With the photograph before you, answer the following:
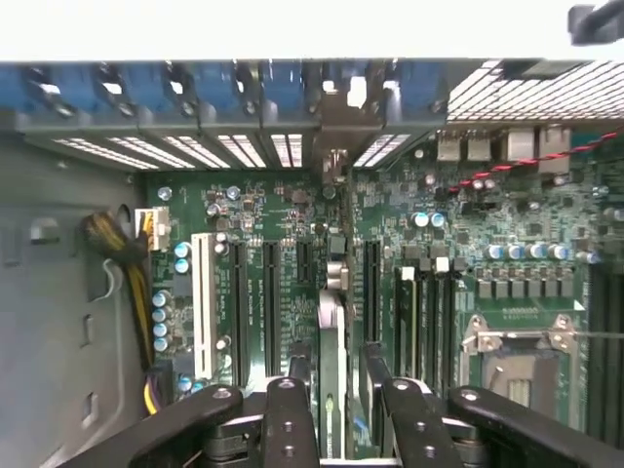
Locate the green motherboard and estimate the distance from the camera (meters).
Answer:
[487, 223], 0.240 meters

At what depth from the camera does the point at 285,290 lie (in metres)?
0.240

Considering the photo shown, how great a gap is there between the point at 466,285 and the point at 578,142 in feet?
0.360

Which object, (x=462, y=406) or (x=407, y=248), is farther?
(x=407, y=248)

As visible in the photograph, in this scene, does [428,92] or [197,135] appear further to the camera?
[197,135]

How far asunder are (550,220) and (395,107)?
0.564 ft

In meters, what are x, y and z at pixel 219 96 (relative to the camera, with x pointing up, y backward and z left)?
(0.044, -0.118, 0.028)

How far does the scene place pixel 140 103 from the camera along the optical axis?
12.1 centimetres

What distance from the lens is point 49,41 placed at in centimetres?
8.5

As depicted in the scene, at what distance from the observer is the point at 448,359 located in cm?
24.1

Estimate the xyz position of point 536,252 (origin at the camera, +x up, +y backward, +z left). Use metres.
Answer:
(-0.008, -0.233, -0.138)

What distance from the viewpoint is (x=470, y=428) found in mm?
92

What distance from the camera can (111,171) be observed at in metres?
0.206

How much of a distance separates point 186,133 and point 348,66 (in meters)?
0.061

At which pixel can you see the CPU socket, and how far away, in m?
[517,341], 0.242 m

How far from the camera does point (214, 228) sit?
0.237 metres

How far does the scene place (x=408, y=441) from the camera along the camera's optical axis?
3.01 inches

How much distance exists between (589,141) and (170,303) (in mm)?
277

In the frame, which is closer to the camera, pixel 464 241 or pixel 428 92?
pixel 428 92

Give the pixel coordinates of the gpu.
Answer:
[331,321]
